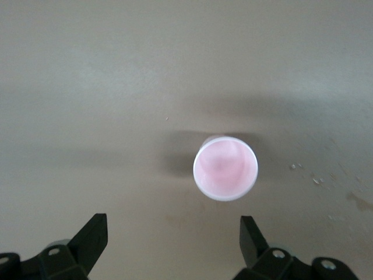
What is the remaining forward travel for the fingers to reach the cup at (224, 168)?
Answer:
18.6 cm
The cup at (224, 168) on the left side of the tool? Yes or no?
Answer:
no
